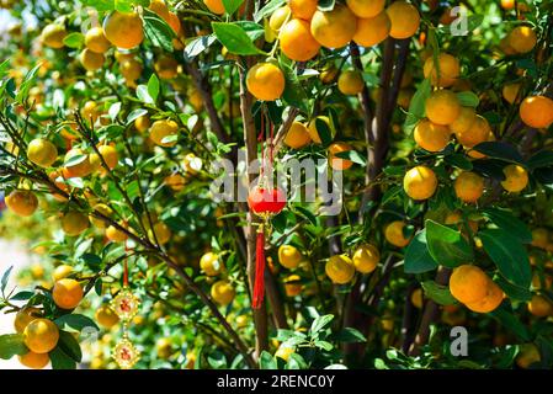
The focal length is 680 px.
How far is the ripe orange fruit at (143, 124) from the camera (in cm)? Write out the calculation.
Edge pixels: (142, 115), (142, 132)
Physical size: about 2.9 cm
Apparent size = 132 - 115 = 17 px
Distance from the camera = focal length * physical size / apparent size = 680 * 2.9 / 17 = 116.0 cm
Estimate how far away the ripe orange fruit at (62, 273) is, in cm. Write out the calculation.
Edge pixels: (52, 275), (73, 268)
Physical size: about 3.4 cm
Apparent size = sqrt((73 - 52)^2 + (275 - 268)^2) = 22 px
Distance from the camera = focal length * physical size / apparent size = 680 * 3.4 / 22 = 105.1 cm
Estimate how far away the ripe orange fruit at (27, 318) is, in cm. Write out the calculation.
Edge pixels: (15, 330), (38, 308)
Physical size: about 3.9 cm
Apparent size = sqrt((38 - 15)^2 + (330 - 308)^2) = 32 px
Distance from the camera = focal length * physical size / apparent size = 680 * 3.9 / 32 = 82.9 cm
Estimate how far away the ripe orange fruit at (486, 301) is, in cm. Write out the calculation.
Edge pixels: (471, 311), (499, 286)
Physical size: about 4.0 cm
Apparent size = sqrt((499 - 471)^2 + (311 - 286)^2) = 38 px
Distance from the camera = focal length * physical size / apparent size = 680 * 4.0 / 38 = 71.6 cm
